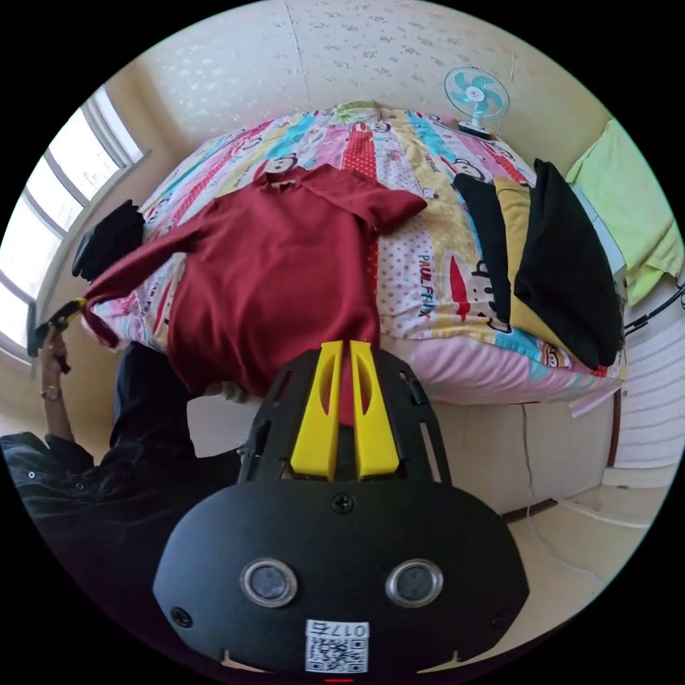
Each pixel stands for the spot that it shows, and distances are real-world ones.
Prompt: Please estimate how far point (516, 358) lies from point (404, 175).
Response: Roughly 18.7 inches in a straight line.

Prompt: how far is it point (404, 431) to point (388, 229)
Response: Approximately 13.8 inches.

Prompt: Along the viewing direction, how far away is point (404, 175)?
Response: Around 14.5 inches.

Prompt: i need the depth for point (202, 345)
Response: It's 11.6 inches away.

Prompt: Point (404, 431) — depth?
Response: It's roughly 2.7 inches from the lens.

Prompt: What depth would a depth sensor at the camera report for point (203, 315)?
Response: Roughly 11.1 inches from the viewpoint.

